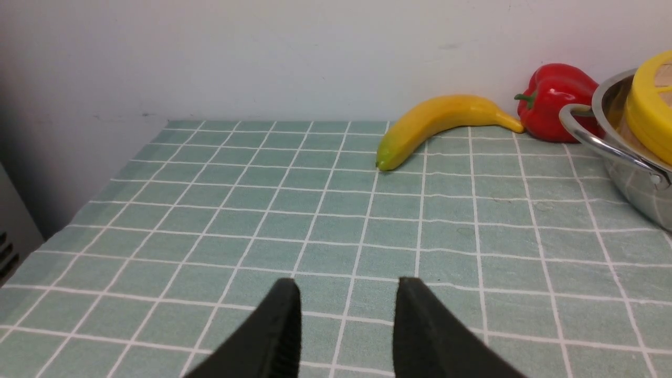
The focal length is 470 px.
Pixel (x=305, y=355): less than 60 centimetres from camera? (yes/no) Yes.
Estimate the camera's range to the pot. Approximately 37.1 centimetres.
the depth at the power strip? I don't see a power strip.
